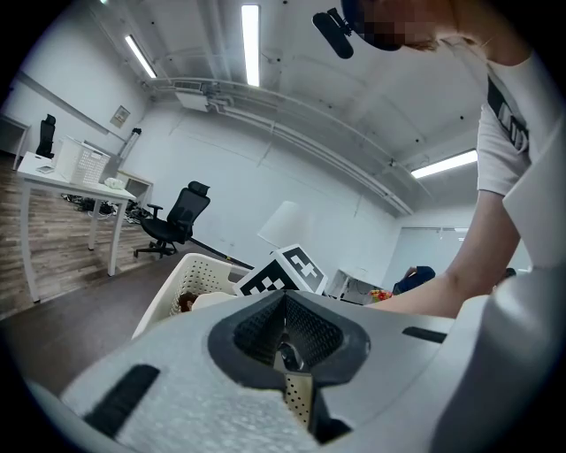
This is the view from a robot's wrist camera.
| lens-to-point 293,139 distance | 7.7ft |
| farther one between point 374,257 and point 217,281 | point 374,257 |
| lens-to-point 387,269 distance | 8.8ft |
| point 350,213 distance from point 257,137 | 9.1ft |
| est. distance point 293,139 to point 374,257 | 10.9ft |
| point 387,269 → point 271,212 length | 10.2ft |
| point 271,212 depth (from camera) | 8.9ft |
